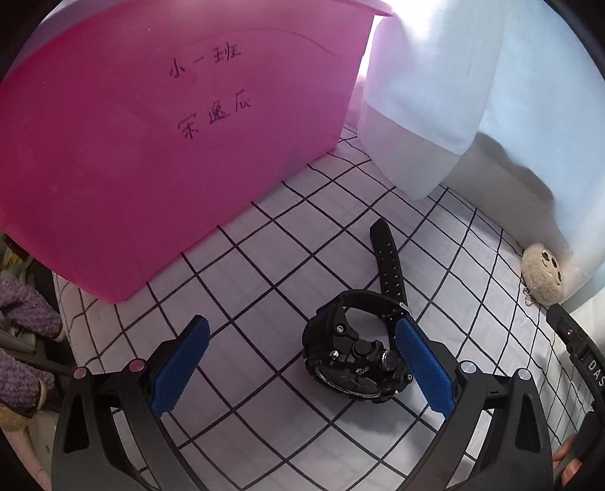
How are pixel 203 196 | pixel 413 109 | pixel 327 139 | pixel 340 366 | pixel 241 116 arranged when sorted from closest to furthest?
1. pixel 340 366
2. pixel 241 116
3. pixel 203 196
4. pixel 413 109
5. pixel 327 139

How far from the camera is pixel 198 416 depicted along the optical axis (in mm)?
108

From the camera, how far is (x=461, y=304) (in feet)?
0.52

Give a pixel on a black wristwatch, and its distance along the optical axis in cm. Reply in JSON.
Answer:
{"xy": [354, 355], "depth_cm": 9.3}

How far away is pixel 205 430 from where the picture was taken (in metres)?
0.10

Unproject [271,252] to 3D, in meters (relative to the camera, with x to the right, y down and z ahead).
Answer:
(-0.024, 0.000, 0.177)

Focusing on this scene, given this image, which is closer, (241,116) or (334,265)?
(241,116)

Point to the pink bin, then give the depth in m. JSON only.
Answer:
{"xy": [151, 125], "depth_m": 0.079}

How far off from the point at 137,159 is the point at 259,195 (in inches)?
4.90

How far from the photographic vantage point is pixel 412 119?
0.17 meters

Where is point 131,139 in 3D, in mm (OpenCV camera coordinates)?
(-78, -52, 75)

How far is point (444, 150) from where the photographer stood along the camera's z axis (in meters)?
0.17

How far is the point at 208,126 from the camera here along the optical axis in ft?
0.35

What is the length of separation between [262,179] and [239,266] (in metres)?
0.07

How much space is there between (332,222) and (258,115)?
0.11m

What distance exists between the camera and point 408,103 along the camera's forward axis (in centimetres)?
16.4

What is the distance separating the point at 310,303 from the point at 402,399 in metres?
0.09

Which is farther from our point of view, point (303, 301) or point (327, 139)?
point (327, 139)

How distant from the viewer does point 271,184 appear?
20.5 centimetres
